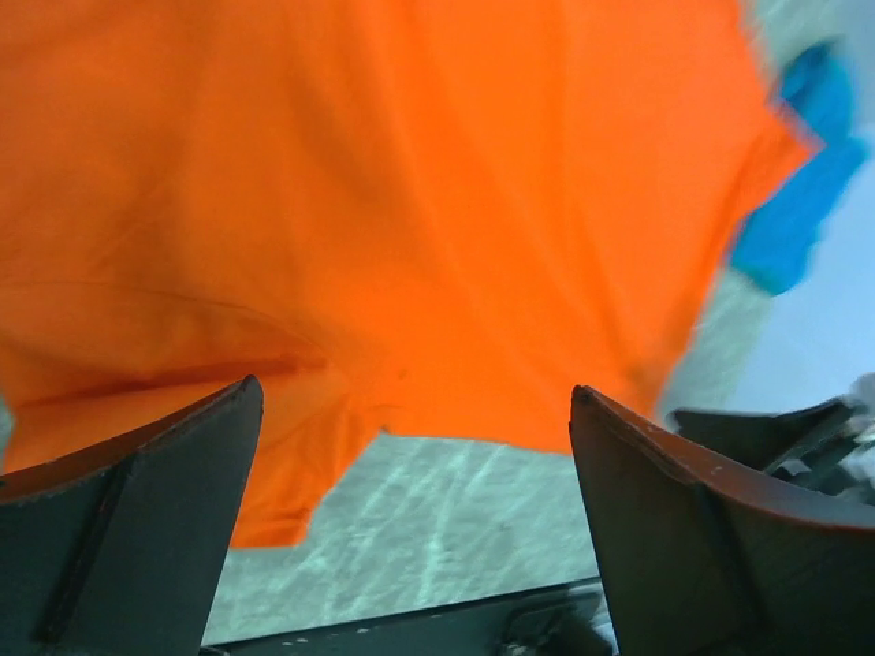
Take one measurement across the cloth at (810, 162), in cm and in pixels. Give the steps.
Actual span ≈ 27.1 cm
Endpoints: (773, 294), (840, 62)
Apparent span = √((840 - 773)² + (294 - 62)²) = 241 px
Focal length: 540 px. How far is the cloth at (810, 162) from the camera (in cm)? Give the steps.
Distance = focal length · actual span / apparent span = 540 · 27.1 / 241 = 60.7 cm
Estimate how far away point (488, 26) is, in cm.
28.3
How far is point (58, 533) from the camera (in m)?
0.070
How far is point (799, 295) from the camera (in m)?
0.759
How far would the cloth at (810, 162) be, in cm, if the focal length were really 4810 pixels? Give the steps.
Distance = focal length · actual span / apparent span = 4810 · 27.1 / 241 = 540.9 cm
